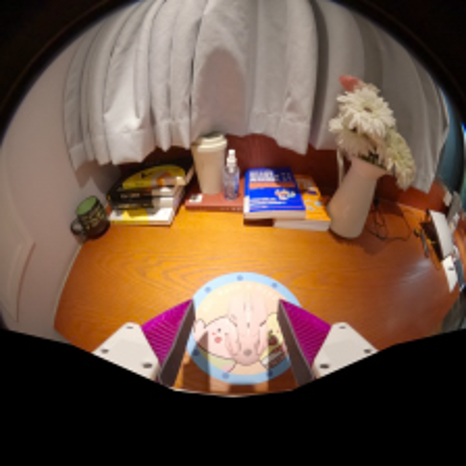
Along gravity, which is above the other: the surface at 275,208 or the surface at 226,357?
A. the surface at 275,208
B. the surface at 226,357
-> A
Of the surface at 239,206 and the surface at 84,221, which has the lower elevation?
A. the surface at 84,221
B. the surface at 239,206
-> B
